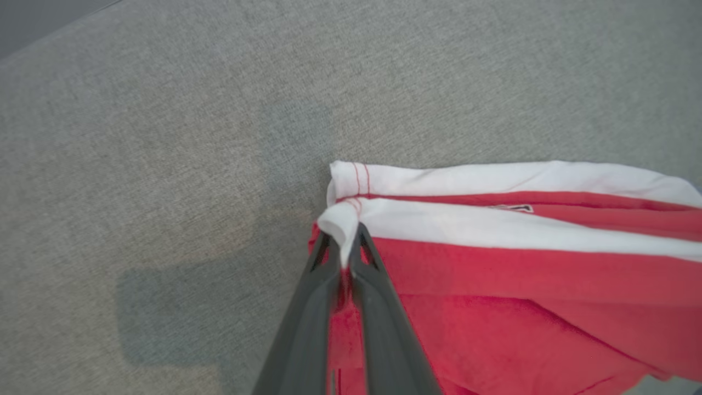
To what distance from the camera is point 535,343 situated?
0.461ft

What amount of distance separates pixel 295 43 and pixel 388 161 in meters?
0.081

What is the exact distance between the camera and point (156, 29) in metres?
0.133

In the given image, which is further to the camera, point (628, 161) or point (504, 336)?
point (628, 161)

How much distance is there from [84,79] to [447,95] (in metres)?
0.191

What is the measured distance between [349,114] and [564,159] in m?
0.142

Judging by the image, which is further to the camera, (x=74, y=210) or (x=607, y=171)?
(x=607, y=171)

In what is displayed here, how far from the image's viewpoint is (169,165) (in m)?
0.131

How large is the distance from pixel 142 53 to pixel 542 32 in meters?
0.238

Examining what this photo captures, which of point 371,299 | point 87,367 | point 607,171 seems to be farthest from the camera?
point 607,171

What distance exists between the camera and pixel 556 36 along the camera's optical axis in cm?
17.5

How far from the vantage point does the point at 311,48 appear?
5.74 inches

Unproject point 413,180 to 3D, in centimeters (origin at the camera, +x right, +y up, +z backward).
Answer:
(3.5, 0.5, -14.7)

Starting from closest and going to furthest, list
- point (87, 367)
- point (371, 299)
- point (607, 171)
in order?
point (371, 299)
point (87, 367)
point (607, 171)

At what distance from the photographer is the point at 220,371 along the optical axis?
132 millimetres

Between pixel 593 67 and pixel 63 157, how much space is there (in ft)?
1.045

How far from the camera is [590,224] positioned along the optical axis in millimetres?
150

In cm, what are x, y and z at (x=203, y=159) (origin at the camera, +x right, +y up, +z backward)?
(-7.3, 1.5, -13.3)

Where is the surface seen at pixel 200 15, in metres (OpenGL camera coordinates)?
(-0.079, 0.092, -0.138)

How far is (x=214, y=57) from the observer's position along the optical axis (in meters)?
0.138

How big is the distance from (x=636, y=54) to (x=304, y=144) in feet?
0.840

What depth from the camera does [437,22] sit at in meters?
0.160
